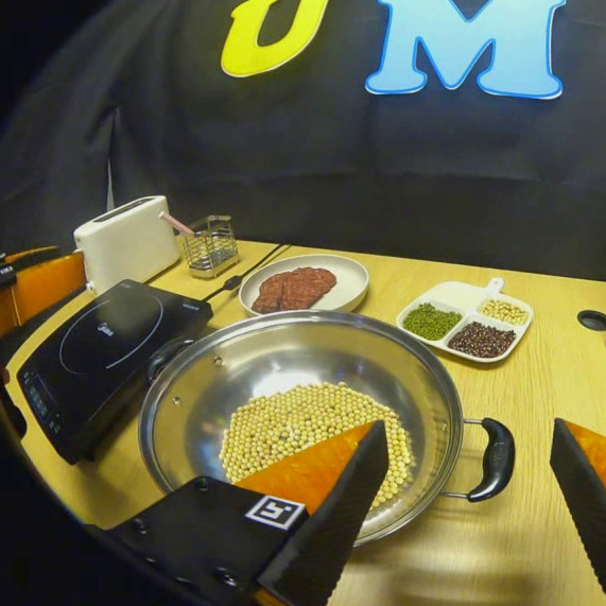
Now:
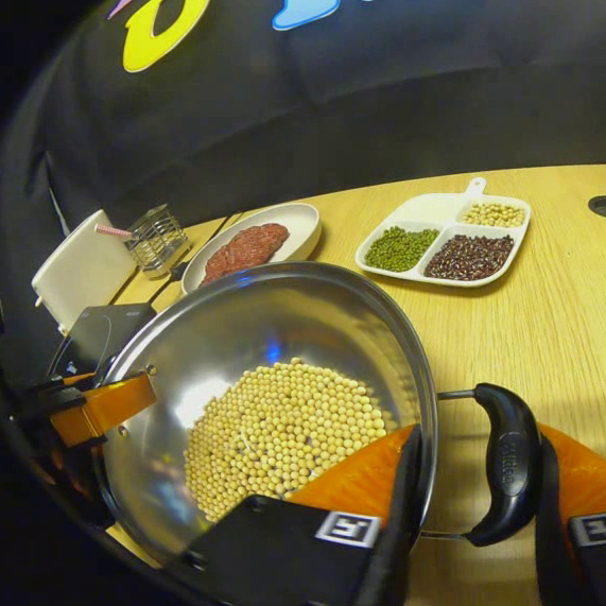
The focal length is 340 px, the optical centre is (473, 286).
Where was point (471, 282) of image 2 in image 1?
[480, 359]
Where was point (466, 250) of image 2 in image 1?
[480, 335]
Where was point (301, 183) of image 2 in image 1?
[352, 236]
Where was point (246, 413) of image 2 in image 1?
[293, 412]
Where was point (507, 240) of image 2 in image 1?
[511, 334]
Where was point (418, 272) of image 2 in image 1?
[443, 343]
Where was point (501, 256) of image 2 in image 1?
[504, 344]
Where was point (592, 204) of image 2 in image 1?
[580, 316]
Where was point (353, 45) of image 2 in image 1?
[427, 127]
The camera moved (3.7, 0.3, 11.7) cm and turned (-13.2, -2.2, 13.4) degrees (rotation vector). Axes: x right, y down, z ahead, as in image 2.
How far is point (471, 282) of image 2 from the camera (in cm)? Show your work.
Match in image 1: (480, 359)
Lens distortion: too large to triangulate
Estimated depth ≈ 28.1 cm
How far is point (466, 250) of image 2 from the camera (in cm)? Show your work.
Match in image 1: (480, 335)
Lens distortion: too large to triangulate
Estimated depth ≈ 32.2 cm
